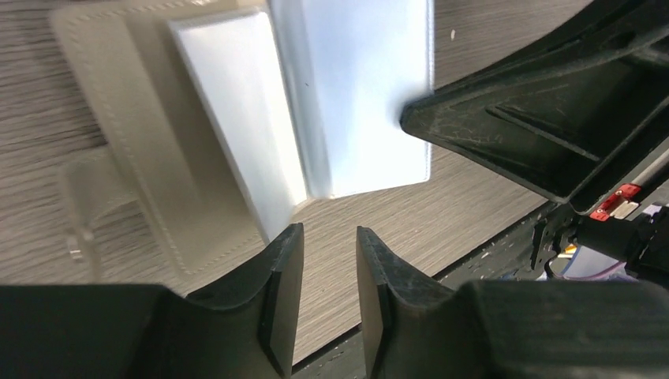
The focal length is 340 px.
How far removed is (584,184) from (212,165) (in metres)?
0.159

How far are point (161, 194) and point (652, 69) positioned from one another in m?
0.191

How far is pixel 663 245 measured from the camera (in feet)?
1.127

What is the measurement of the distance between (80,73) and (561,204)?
45.5 cm

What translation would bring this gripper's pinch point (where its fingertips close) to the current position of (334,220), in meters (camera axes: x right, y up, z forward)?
(0.003, 0.000, 0.056)

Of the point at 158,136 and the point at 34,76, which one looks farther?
the point at 158,136

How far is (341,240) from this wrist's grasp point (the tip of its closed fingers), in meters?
0.069

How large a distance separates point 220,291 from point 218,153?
0.088 m

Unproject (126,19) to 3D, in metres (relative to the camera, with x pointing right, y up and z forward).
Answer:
(-0.072, 0.059, 0.117)

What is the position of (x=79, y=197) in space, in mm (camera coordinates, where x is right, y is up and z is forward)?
(-97, -3, 128)

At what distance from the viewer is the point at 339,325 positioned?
24.6cm

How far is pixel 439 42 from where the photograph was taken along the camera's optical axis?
20.2 centimetres

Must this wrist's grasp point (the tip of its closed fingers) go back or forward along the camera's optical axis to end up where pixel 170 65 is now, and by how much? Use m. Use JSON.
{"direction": "back", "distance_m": 0.021}

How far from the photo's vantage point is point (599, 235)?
398 millimetres

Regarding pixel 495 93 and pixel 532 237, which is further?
pixel 532 237

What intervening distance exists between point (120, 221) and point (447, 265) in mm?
258

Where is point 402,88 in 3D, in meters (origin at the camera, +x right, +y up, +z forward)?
(0.031, 0.046, 0.153)

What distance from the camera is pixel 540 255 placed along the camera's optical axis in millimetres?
397

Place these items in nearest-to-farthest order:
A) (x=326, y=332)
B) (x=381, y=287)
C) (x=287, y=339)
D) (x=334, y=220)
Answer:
(x=381, y=287) → (x=287, y=339) → (x=334, y=220) → (x=326, y=332)

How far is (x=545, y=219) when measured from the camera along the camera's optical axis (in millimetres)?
378

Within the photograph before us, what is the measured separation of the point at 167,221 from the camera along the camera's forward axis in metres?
0.149

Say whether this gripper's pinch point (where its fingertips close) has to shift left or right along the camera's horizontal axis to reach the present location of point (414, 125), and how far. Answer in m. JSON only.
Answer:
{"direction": "right", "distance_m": 0.038}

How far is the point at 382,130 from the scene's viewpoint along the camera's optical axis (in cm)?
15.8

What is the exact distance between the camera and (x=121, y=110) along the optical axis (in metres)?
0.125

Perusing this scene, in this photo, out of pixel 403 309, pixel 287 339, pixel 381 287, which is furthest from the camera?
pixel 287 339

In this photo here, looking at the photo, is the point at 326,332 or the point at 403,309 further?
the point at 326,332
